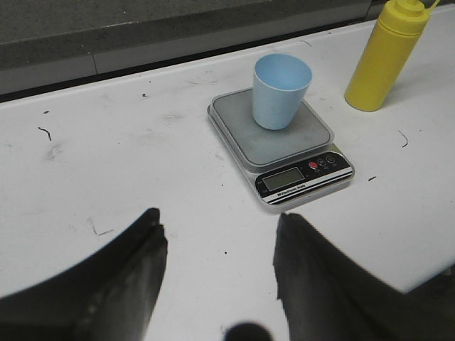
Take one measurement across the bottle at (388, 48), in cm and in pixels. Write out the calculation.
Physical size: about 6.2 cm
Edges: (369, 38), (407, 59)
Size in the image = sqrt((407 - 369)^2 + (59 - 38)^2) = 43 px
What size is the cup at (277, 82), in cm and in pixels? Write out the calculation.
Physical size: about 10.0 cm
Edges: (259, 124), (290, 55)
Size in the image = sqrt((290 - 259)^2 + (124 - 55)^2) = 76 px
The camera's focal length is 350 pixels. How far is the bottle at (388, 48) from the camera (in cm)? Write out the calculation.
Distance = focal length * physical size / size in the image = 350 * 6.2 / 43 = 50.5 cm
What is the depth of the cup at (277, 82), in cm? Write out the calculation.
Distance = focal length * physical size / size in the image = 350 * 10.0 / 76 = 46.1 cm
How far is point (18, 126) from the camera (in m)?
0.507
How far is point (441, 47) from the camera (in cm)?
74.4
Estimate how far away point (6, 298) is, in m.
0.065
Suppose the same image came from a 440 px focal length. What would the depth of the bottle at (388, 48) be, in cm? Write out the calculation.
Distance = focal length * physical size / size in the image = 440 * 6.2 / 43 = 63.4 cm
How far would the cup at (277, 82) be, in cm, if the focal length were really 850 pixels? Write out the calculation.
Distance = focal length * physical size / size in the image = 850 * 10.0 / 76 = 111.8 cm
